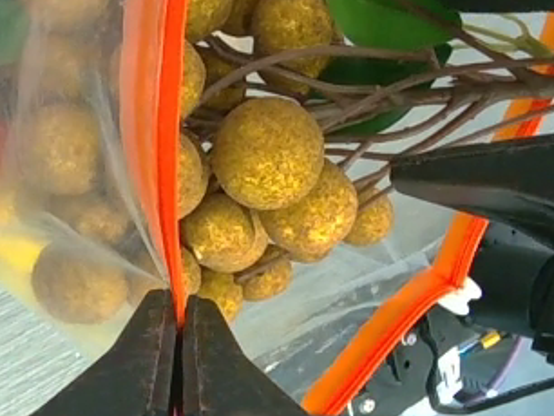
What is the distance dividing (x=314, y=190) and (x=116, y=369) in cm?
9.2

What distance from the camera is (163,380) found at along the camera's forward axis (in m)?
0.095

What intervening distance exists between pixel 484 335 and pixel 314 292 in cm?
19.3

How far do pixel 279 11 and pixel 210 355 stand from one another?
0.342 ft

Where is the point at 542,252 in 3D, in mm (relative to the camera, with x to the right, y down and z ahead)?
(182, 31, 518)

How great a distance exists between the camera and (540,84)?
0.189 m

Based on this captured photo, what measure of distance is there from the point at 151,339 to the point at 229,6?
0.302ft

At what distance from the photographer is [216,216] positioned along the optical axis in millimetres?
179

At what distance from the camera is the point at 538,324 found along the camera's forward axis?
481mm

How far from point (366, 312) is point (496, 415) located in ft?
0.648

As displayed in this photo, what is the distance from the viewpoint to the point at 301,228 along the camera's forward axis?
18.1 centimetres

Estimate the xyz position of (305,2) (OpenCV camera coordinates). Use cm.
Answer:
(0.6, -5.1, 18.0)

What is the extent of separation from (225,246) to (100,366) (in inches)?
3.36

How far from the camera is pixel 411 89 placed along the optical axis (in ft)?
0.625

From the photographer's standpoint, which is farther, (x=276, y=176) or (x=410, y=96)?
(x=410, y=96)

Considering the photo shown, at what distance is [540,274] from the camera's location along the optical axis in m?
0.496

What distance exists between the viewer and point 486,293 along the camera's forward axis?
20.28 inches

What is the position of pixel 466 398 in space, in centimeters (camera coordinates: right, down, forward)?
(14.6, 15.0, 57.3)

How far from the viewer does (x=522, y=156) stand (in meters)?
0.142
